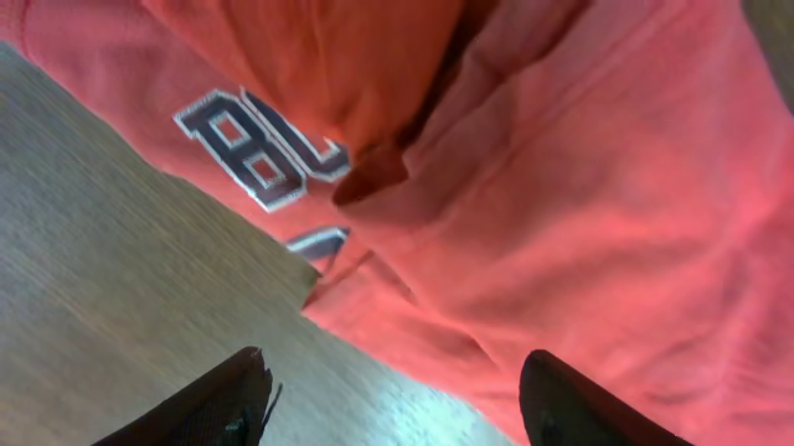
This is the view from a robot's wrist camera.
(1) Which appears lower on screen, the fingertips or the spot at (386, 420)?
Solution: In the photo, the spot at (386, 420) appears lower than the fingertips.
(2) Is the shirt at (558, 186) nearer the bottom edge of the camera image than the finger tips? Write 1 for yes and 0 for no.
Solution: 0.
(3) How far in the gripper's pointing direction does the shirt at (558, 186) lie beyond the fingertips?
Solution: 4 cm from the fingertips.
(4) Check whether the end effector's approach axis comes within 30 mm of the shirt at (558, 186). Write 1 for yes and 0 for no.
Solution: 0
